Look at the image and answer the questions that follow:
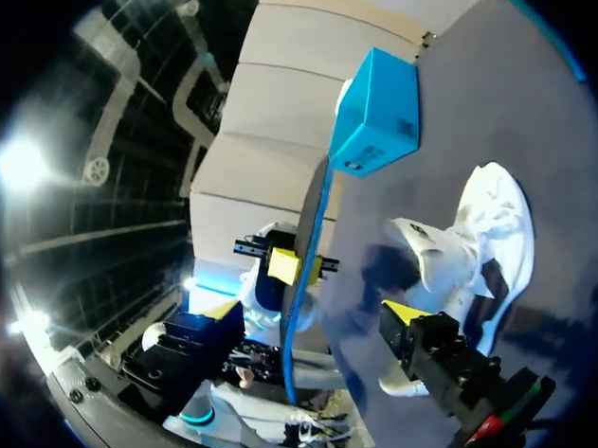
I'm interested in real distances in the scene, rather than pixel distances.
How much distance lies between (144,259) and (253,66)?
5.197 metres

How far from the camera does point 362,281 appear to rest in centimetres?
52.7

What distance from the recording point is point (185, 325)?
67 millimetres

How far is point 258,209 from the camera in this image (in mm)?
1643

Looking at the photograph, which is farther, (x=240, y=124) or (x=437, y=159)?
(x=240, y=124)

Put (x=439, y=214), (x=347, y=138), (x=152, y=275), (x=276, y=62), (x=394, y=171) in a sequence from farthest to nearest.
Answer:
(x=152, y=275)
(x=276, y=62)
(x=347, y=138)
(x=394, y=171)
(x=439, y=214)

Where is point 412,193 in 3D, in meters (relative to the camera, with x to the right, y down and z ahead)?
(0.242, -0.067, 0.374)

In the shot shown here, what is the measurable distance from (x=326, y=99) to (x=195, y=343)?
2.075 meters

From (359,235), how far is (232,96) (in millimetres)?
1912

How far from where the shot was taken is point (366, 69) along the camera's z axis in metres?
0.447

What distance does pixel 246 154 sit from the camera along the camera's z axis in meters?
1.770

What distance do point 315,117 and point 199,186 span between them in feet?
4.139

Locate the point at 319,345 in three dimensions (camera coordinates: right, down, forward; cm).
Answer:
(22.8, 143.9, 204.7)

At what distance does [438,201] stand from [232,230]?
1.703m

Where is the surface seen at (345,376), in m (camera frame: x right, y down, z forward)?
(0.125, 0.436, 0.437)

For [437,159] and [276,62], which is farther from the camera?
[276,62]

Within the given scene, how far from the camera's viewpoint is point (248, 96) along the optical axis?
1.657 metres

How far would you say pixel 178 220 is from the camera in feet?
17.560

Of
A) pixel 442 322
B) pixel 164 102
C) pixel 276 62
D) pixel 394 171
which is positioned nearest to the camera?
pixel 442 322

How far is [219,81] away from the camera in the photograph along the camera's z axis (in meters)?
4.554

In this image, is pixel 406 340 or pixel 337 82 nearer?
pixel 406 340

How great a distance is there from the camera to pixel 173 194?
192.65 inches

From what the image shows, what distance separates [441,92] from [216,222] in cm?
181.1
